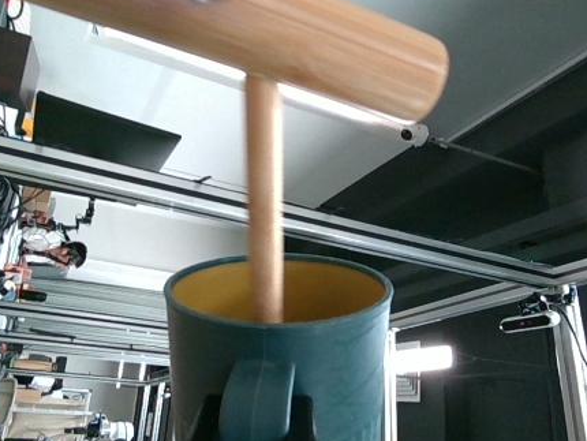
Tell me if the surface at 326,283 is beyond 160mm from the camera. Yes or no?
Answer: Yes.
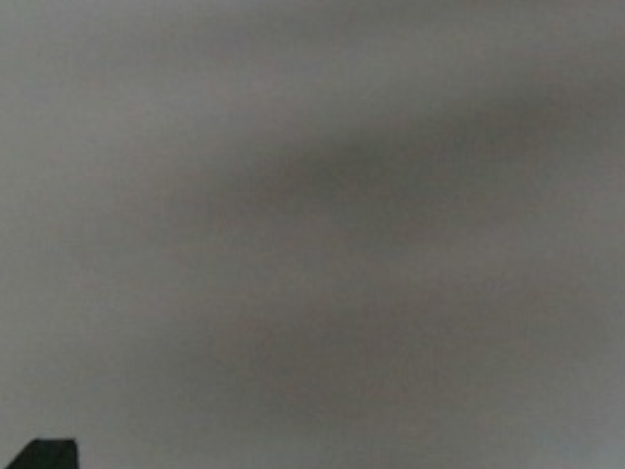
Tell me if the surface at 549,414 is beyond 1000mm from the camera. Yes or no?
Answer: No.
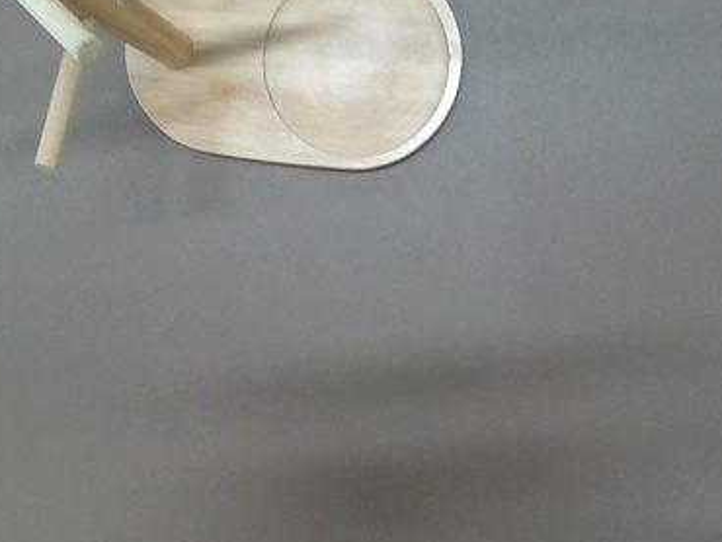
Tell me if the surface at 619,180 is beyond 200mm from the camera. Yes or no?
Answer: Yes.
